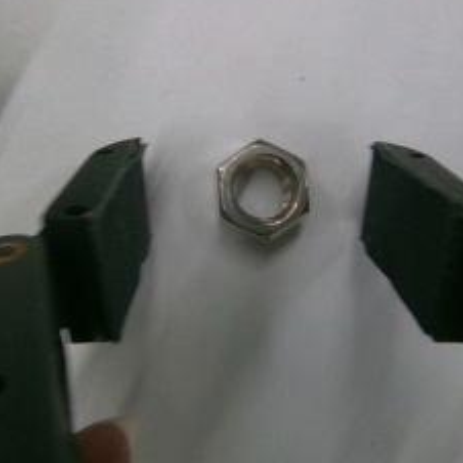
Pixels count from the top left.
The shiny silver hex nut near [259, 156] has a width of 0.020 m.
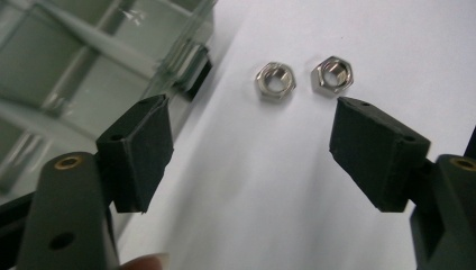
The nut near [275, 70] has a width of 0.022 m.
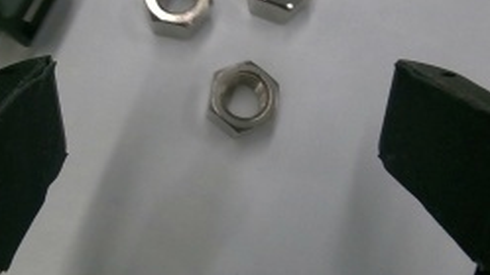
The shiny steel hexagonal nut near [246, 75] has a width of 0.024 m.
